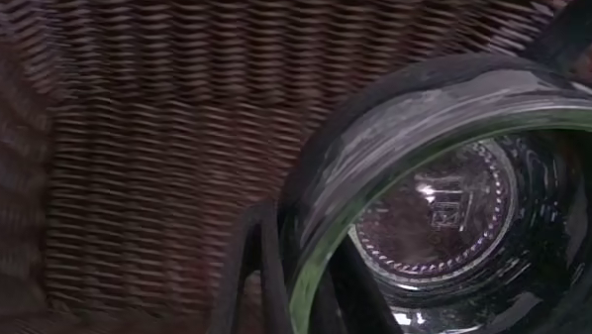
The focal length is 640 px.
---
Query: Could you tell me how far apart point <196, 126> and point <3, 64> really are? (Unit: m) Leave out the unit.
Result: 0.110
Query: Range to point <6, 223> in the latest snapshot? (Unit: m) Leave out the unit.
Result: 0.295
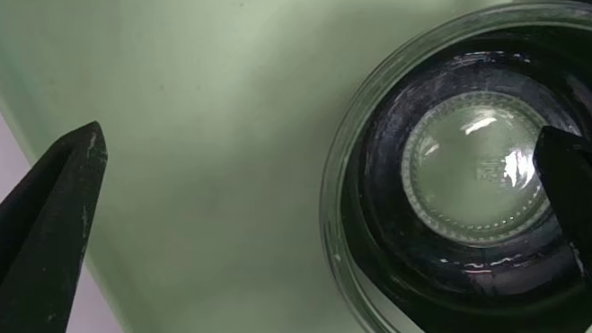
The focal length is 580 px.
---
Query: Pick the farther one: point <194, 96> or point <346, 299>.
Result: point <194, 96>
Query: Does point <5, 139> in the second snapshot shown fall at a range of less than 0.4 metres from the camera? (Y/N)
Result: Y
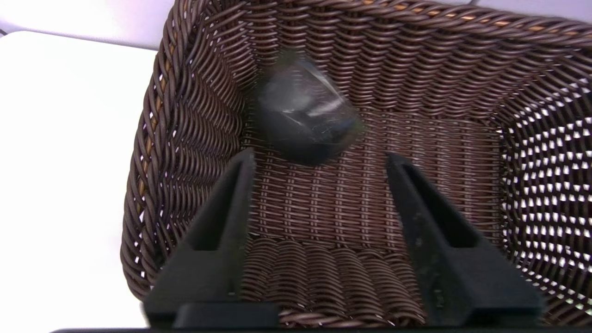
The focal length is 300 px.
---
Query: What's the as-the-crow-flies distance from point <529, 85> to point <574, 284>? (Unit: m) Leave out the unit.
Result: 0.141
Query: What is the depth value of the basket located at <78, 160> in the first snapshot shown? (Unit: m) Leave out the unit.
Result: 0.349
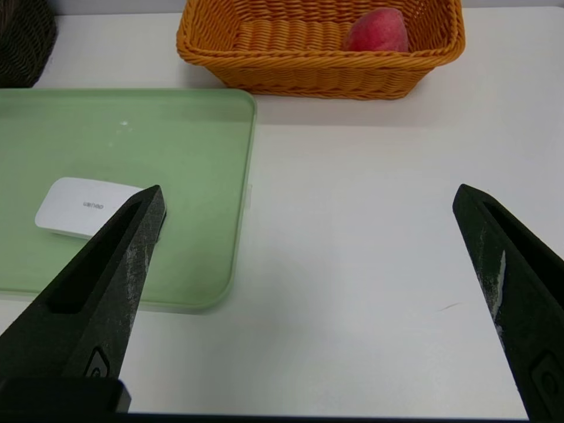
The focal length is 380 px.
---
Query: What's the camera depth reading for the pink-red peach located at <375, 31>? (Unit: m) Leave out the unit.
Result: 0.395
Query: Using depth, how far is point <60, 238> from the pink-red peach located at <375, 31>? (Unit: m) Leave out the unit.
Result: 0.396
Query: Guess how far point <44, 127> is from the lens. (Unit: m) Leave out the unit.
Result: 0.472
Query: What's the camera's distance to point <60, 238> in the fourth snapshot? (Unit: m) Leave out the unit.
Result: 0.397
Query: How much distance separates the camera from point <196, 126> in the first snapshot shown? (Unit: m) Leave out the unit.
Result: 0.371
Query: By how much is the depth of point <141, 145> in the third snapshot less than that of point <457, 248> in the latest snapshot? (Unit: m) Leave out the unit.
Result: 0.206
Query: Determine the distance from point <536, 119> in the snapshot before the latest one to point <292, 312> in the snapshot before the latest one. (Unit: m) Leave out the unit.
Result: 0.236
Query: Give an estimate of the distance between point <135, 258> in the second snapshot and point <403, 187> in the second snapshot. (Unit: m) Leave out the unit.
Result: 0.081
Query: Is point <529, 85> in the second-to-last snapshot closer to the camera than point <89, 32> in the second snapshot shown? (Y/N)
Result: N
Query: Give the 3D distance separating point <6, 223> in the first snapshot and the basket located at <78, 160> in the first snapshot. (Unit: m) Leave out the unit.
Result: 0.064
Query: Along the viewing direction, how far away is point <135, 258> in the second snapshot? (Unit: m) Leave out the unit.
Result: 0.171
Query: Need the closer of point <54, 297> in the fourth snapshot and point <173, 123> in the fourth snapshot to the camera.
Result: point <54, 297> in the fourth snapshot
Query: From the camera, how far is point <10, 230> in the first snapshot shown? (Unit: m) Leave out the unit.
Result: 0.299
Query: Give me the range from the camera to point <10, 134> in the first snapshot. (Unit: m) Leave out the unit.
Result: 0.309
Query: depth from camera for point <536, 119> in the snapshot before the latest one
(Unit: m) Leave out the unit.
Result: 0.233
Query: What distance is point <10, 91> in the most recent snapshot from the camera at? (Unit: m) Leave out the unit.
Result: 0.492
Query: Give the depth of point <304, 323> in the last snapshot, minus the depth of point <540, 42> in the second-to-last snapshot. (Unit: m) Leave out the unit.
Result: 0.160
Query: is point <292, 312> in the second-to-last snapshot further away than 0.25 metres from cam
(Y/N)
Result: N
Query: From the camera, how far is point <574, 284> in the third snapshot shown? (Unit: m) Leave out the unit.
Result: 0.193
